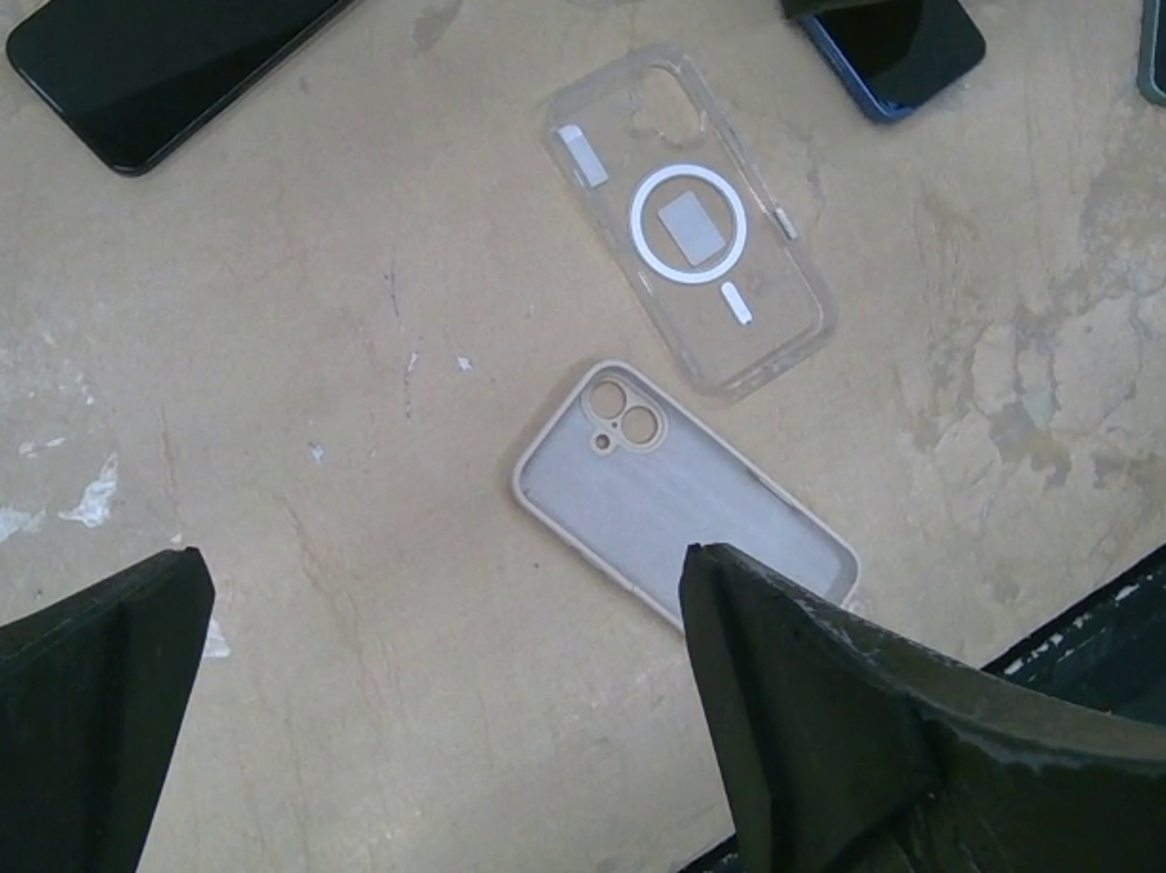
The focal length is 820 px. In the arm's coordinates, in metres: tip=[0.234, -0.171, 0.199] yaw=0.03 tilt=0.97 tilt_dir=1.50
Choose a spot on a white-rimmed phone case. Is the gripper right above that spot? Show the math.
White-rimmed phone case: pixel (631, 482)
Going straight down, the gripper lands at: (404, 546)
Error right in the picture ≈ 0.097 m
Error up in the picture ≈ 0.027 m
Picture right, in the arm's axes = (cos(yaw), sin(yaw)) = (cos(0.03), sin(0.03)) = (1.000, 0.030)
Picture up, in the arm's axes = (-sin(yaw), cos(yaw)) = (-0.030, 1.000)
Move = error right × picture right + error up × picture up = 0.097 × (1.000, 0.030) + 0.027 × (-0.030, 1.000) = (0.096, 0.030) m
Goal = tip + move = (0.234, -0.171) + (0.096, 0.030) = (0.330, -0.141) m
Distance to move = √(0.096² + 0.030²) = 0.101 m
Lined up (within 0.02 m)? 0.101 ≥ 0.02, so no
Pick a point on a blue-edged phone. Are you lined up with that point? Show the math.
Blue-edged phone: pixel (901, 46)
Going straight down, the gripper lands at: (404, 546)
Error right in the picture ≈ 0.229 m
Error up in the picture ≈ 0.232 m
Picture right, in the arm's axes = (cos(yaw), sin(yaw)) = (cos(0.03), sin(0.03)) = (1.000, 0.030)
Picture up, in the arm's axes = (-sin(yaw), cos(yaw)) = (-0.030, 1.000)
Move = error right × picture right + error up × picture up = 0.229 × (1.000, 0.030) + 0.232 × (-0.030, 1.000) = (0.222, 0.239) m
Goal = tip + move = (0.234, -0.171) + (0.222, 0.239) = (0.456, 0.068) m
Distance to move = √(0.222² + 0.239²) = 0.326 m
Lined up (within 0.02 m)? 0.326 ≥ 0.02, so no
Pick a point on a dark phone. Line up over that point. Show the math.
Dark phone: pixel (150, 42)
Going straight down, the gripper lands at: (404, 546)
Error right in the picture ≈ -0.106 m
Error up in the picture ≈ 0.203 m
Picture right, in the arm's axes = (cos(yaw), sin(yaw)) = (cos(0.03), sin(0.03)) = (1.000, 0.030)
Picture up, in the arm's axes = (-sin(yaw), cos(yaw)) = (-0.030, 1.000)
Move = error right × picture right + error up × picture up = -0.106 × (1.000, 0.030) + 0.203 × (-0.030, 1.000) = (-0.112, 0.200) m
Goal = tip + move = (0.234, -0.171) + (-0.112, 0.200) = (0.122, 0.029) m
Distance to move = √((-0.112)² + 0.200²) = 0.229 m
Lined up already (within 0.02 m)? 0.229 ≥ 0.02, so no
